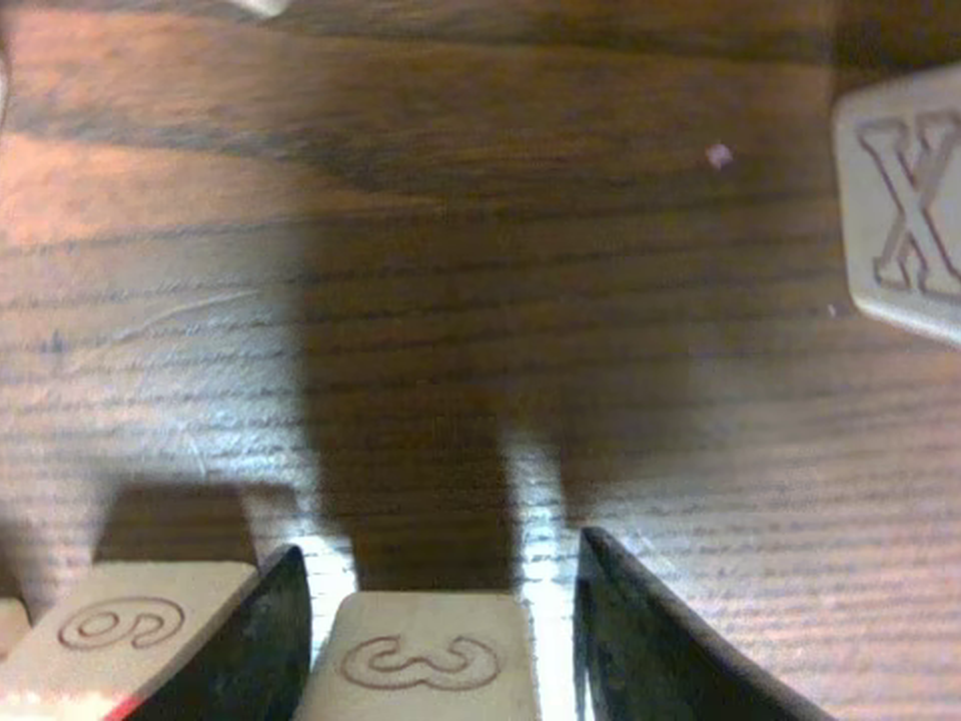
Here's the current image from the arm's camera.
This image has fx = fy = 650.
What vertical correction in the tool frame aligns the tool tip with the wooden cube near (949, 137)? Answer: In the gripper's frame, the wooden cube near (949, 137)'s up/down displacement from the approach line is 64 mm up.
Determine the displacement, expressed in the gripper frame, that brings the fingertips to the block near (425, 657). Answer: For the jaws to reach the block near (425, 657), they need to travel 0 mm to the right, 0 mm down and 11 mm back.
Looking at the gripper, is the wooden cube near (949, 137) off to its left or its right? Answer: From the hand's current position, the wooden cube near (949, 137) is to the right.
